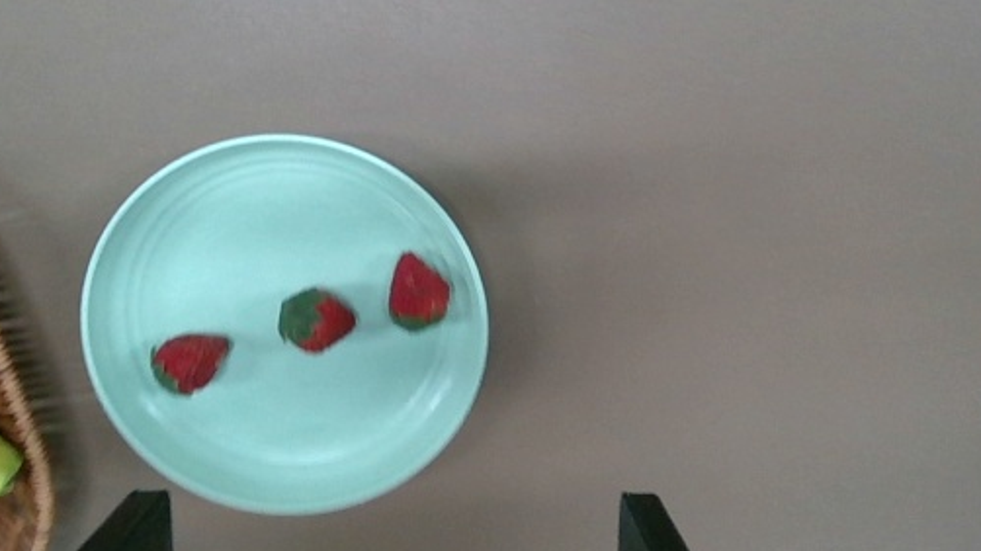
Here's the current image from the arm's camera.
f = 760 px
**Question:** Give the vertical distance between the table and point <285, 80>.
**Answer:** It's 0.000 metres up.

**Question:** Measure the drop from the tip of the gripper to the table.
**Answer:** The tips are 0.233 metres up.

